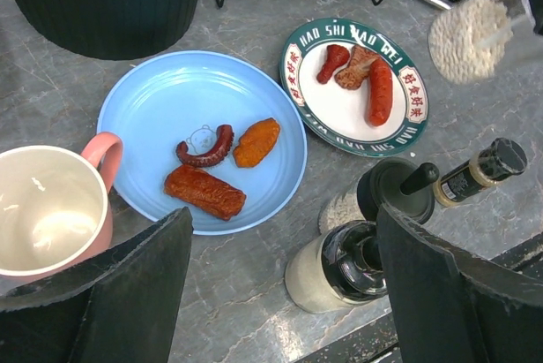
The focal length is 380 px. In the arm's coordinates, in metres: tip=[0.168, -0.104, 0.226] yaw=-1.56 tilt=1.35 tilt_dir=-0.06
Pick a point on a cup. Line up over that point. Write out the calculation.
Cup: at (30, 215)
Spot straight below the gripper: (213, 294)
Offset right in the picture ≈ -0.146 m
Offset up in the picture ≈ 0.045 m
Picture right, in the arm's axes = (cos(yaw), sin(yaw)) = (cos(-1.56), sin(-1.56)) = (0.011, -1.000)
Picture up, in the arm's axes = (-sin(yaw), cos(yaw)) = (1.000, 0.011)
Move = offset right × picture right + offset up × picture up = -0.146 × (0.011, -1.000) + 0.045 × (1.000, 0.011) = (0.043, 0.146) m
Target = tip + move = (0.168, -0.104) + (0.043, 0.146) = (0.211, 0.042) m
Distance to move = √(0.043² + 0.146²) = 0.152 m
Already lined up (within 0.02 m)? 0.152 ≥ 0.02, so no
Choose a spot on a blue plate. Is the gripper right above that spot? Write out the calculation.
Blue plate: at (191, 91)
Spot straight below the gripper: (213, 294)
Offset right in the picture ≈ -0.042 m
Offset up in the picture ≈ 0.201 m
Picture right, in the arm's axes = (cos(yaw), sin(yaw)) = (cos(-1.56), sin(-1.56)) = (0.011, -1.000)
Picture up, in the arm's axes = (-sin(yaw), cos(yaw)) = (1.000, 0.011)
Move = offset right × picture right + offset up × picture up = -0.042 × (0.011, -1.000) + 0.201 × (1.000, 0.011) = (0.201, 0.044) m
Target = tip + move = (0.168, -0.104) + (0.201, 0.044) = (0.369, -0.060) m
Distance to move = √(0.201² + 0.044²) = 0.206 m
Lined up (within 0.02 m)? 0.206 ≥ 0.02, so no
